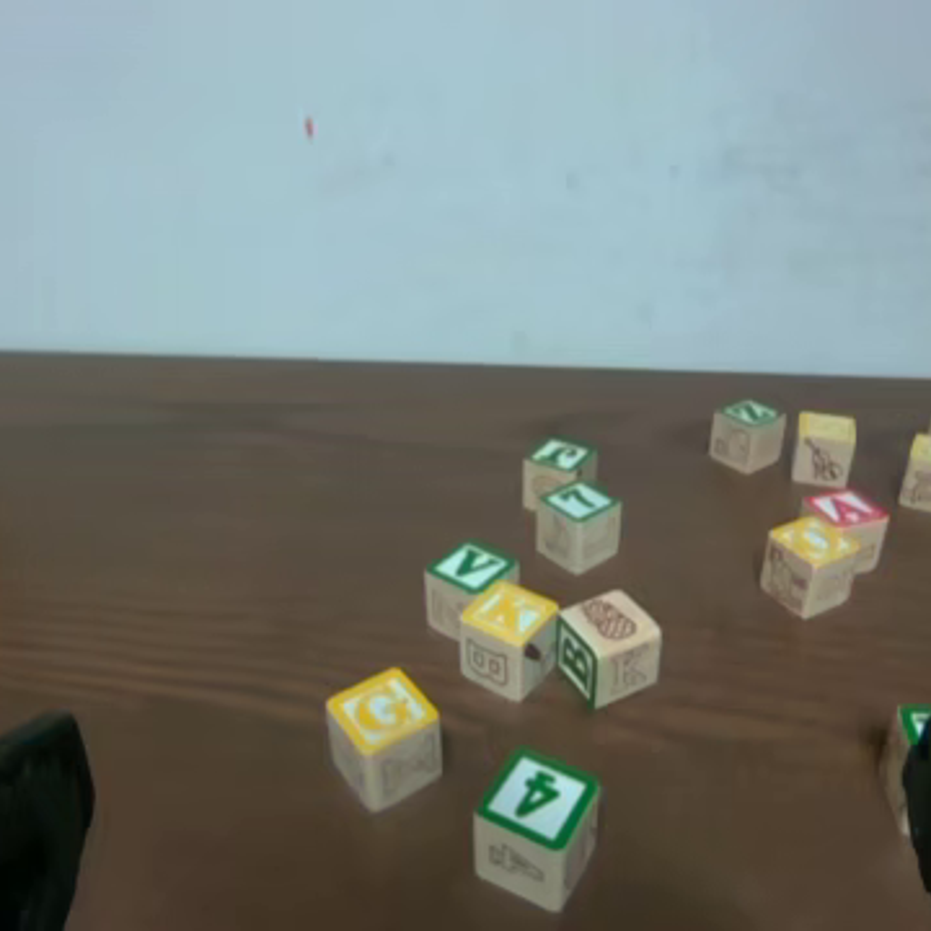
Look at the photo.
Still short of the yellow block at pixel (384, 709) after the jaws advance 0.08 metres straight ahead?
yes

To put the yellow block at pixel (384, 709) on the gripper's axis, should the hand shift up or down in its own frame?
down

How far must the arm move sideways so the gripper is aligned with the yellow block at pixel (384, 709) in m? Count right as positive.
-0.036

